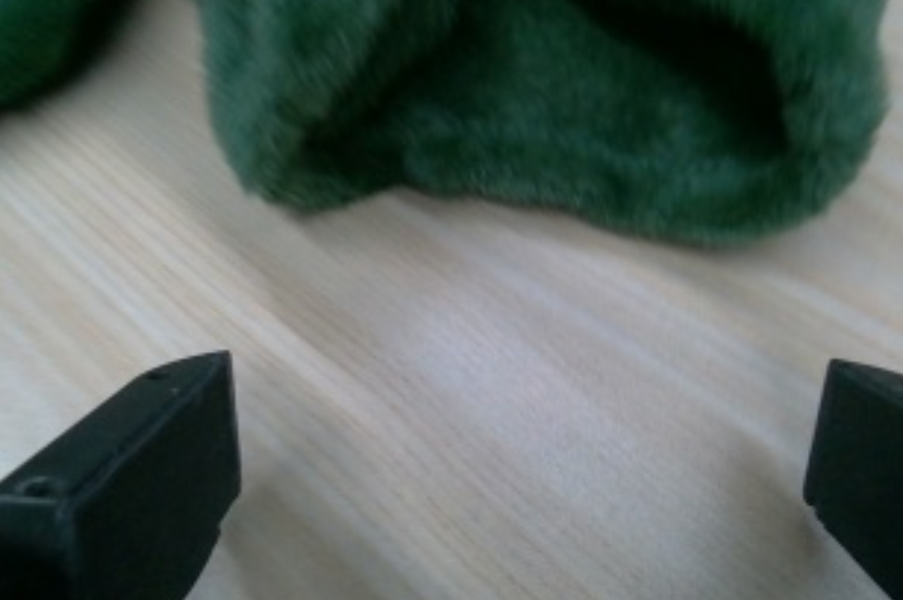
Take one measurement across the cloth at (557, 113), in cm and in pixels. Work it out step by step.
Actual size ≈ 11.0 cm
Edge pixels: (210, 113), (883, 113)
Size in the image = 883 - 210 = 673 px
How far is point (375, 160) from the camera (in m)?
0.12
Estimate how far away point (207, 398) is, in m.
0.07
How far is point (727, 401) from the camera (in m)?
0.11
